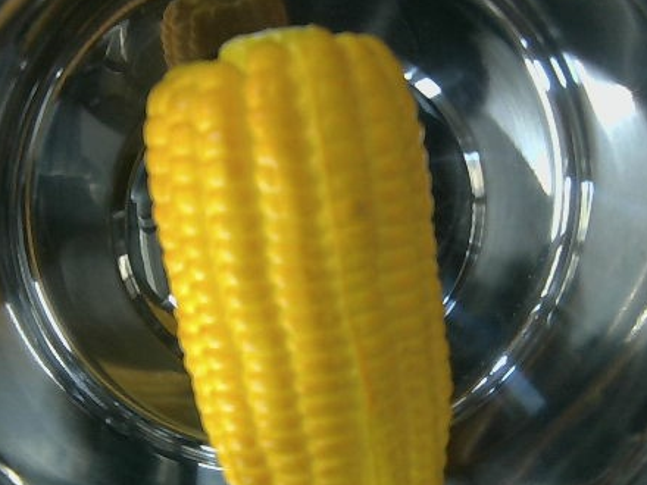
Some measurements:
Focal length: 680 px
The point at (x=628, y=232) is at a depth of 21.6cm.
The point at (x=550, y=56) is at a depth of 20.7cm.
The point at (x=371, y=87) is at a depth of 10.9cm.
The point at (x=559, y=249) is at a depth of 23.9cm.
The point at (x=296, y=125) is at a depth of 10.3cm.
